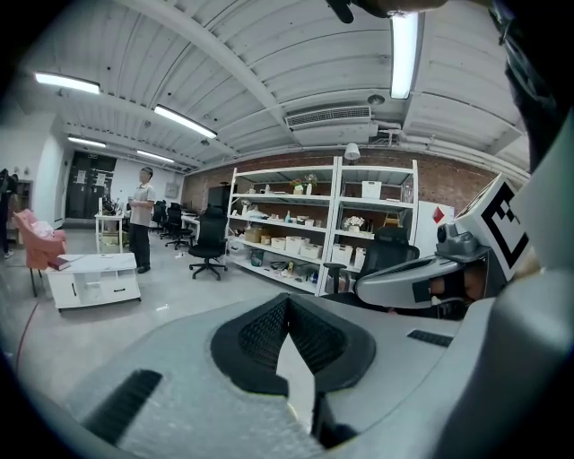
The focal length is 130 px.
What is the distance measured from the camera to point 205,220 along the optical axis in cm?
225.1

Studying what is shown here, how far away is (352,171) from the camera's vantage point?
1645 mm

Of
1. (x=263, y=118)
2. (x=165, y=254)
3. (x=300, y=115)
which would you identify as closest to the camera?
(x=300, y=115)

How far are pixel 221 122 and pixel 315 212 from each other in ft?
8.74

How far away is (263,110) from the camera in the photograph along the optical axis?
1657 millimetres

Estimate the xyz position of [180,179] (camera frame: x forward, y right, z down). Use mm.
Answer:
(4950, -4703, -2099)

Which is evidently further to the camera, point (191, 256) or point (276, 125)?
point (191, 256)

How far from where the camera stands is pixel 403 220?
5.201ft

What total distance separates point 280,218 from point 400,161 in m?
2.48

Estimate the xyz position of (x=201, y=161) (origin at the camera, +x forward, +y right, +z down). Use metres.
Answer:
(4.429, -3.281, -2.514)

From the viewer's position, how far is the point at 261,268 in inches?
90.86

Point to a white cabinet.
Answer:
(95, 275)

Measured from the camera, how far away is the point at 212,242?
7.353ft

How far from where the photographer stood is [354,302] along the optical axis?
1.00 m

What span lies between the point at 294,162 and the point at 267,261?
214.0 centimetres

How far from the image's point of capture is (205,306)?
1291 millimetres

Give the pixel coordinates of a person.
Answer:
[140, 218]

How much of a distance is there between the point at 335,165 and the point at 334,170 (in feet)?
0.26

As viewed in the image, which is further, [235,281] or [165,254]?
[165,254]
